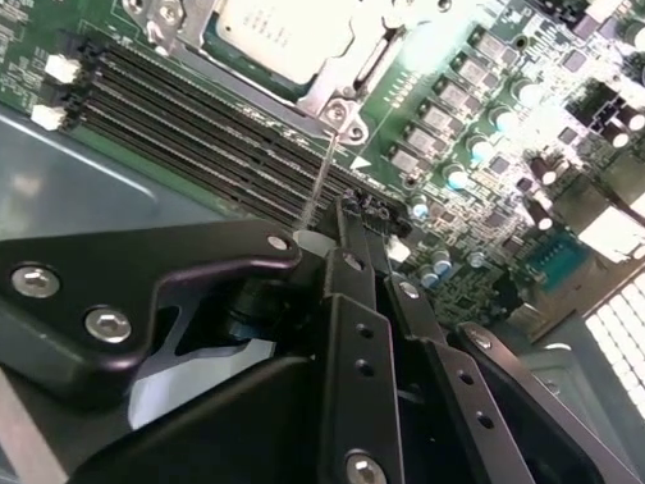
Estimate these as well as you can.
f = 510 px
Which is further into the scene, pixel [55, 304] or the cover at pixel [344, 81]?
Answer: The cover at pixel [344, 81]
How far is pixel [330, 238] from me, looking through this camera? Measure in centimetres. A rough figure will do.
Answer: Approximately 14 centimetres
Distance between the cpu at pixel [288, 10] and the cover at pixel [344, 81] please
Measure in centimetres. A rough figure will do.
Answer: Approximately 3 centimetres
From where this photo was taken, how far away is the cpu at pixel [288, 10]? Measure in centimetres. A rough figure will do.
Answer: Approximately 17 centimetres
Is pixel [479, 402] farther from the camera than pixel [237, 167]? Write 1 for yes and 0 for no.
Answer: 0
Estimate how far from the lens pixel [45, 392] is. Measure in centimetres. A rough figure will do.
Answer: Approximately 7 centimetres
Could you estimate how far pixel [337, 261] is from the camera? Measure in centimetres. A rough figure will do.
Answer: Approximately 12 centimetres
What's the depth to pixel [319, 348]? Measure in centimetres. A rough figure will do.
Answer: Approximately 9 centimetres
